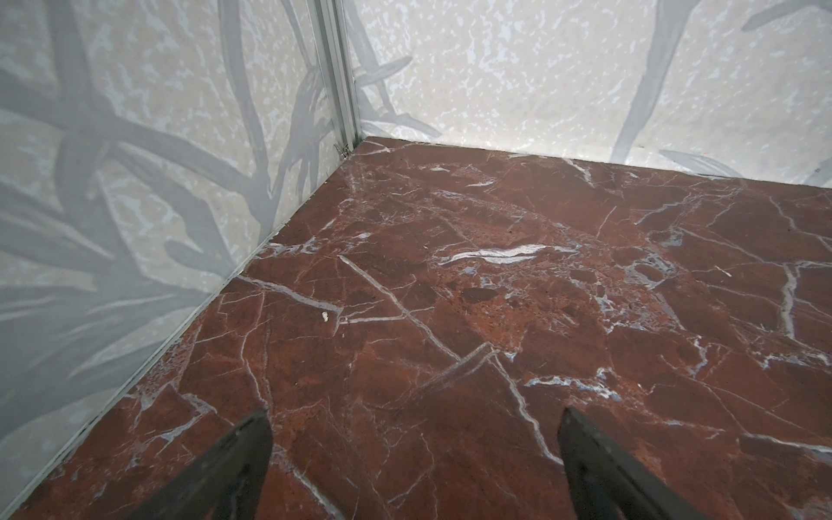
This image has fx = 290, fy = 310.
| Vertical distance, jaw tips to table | 0.084 meters |
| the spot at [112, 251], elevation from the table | 0.040 meters |
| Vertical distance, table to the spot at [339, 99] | 0.044 meters |
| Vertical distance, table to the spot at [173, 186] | 0.054 meters |
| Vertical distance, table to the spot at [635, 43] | 0.107 meters |
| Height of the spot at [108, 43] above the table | 0.150 meters |
